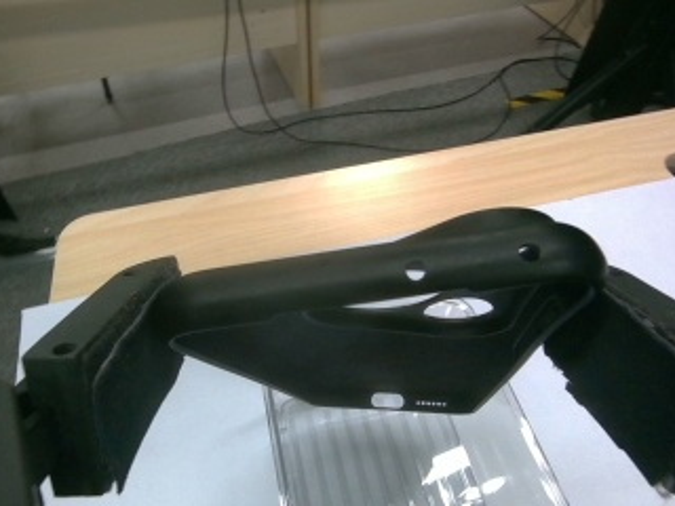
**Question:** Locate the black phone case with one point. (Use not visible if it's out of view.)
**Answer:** column 401, row 317

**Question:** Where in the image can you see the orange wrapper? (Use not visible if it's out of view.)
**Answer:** not visible

